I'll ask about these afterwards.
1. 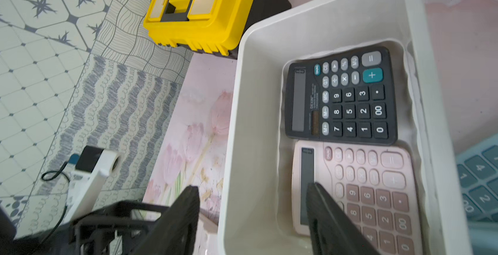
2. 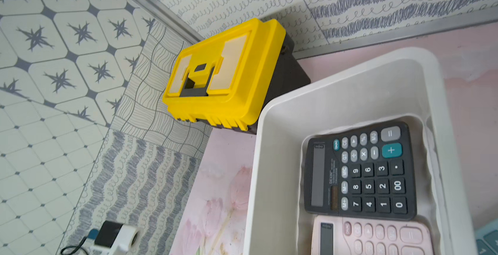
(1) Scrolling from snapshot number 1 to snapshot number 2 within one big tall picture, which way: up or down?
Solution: Up
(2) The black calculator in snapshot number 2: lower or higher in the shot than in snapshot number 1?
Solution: Lower
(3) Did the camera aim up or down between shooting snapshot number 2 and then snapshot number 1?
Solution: Down
